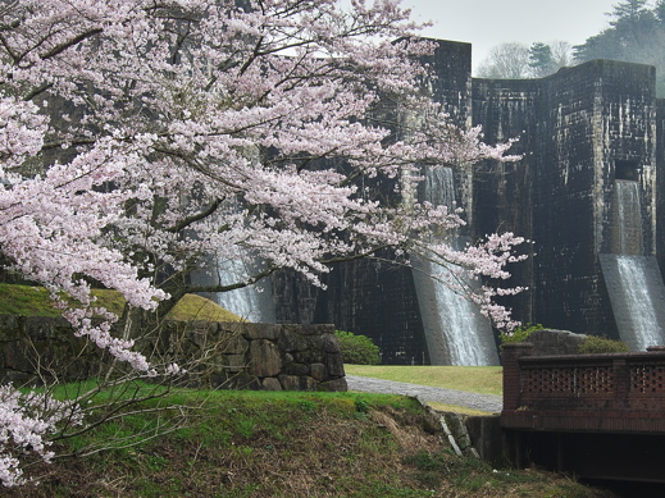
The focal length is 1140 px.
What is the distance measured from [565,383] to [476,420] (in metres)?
1.40

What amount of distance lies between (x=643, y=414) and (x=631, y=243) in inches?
745

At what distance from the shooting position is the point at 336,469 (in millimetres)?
12879

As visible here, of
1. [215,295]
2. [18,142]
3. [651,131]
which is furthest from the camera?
[651,131]

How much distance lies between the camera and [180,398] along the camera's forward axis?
1228 cm

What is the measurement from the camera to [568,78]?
107 ft

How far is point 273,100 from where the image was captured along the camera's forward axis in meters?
13.6

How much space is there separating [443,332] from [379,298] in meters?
1.97

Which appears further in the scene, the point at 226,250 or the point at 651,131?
the point at 651,131

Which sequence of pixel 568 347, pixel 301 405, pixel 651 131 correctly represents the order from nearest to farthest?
pixel 301 405
pixel 568 347
pixel 651 131

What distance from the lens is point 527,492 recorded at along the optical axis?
13342 mm

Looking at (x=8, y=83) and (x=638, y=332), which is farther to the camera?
(x=638, y=332)

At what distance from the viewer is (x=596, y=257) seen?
31167mm

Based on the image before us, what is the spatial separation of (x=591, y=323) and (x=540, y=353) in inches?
384

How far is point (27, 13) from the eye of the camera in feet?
41.3

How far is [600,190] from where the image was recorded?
3160cm

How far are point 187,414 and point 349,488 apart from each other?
2.09m

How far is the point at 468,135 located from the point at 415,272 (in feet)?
31.2

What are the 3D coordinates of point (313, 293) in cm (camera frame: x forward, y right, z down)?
(2956, -49, 116)

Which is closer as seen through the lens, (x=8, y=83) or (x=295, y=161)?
(x=8, y=83)

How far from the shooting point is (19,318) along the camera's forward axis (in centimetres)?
1283

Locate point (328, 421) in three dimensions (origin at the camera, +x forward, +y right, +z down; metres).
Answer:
(13.71, -0.05, 2.09)

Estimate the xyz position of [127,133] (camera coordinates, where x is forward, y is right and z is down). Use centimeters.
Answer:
(1100, -193, -108)
